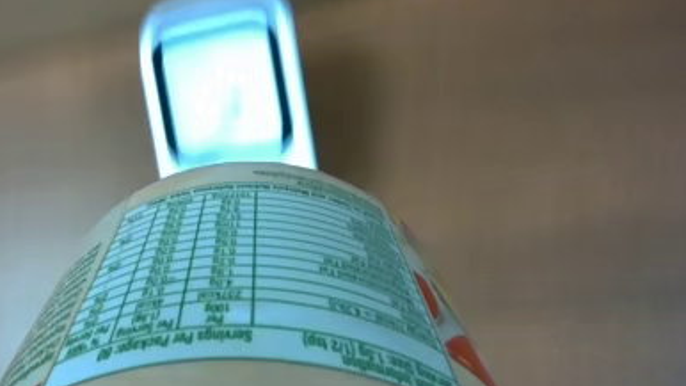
1. If I'm looking through this camera, how far away is the spot at pixel 670,13? (Unit: mm)
Judging by eye, the spot at pixel 670,13 is 403 mm from the camera.
2. Which has more distance from the camera: the spot at pixel 249,281 or the spot at pixel 628,4?
Of the spot at pixel 628,4 and the spot at pixel 249,281, the one sitting further away is the spot at pixel 628,4.
3. camera to the spot at pixel 127,297 distance pls
(Unit: mm)
The distance from the camera to the spot at pixel 127,297 comes out to 68 mm.
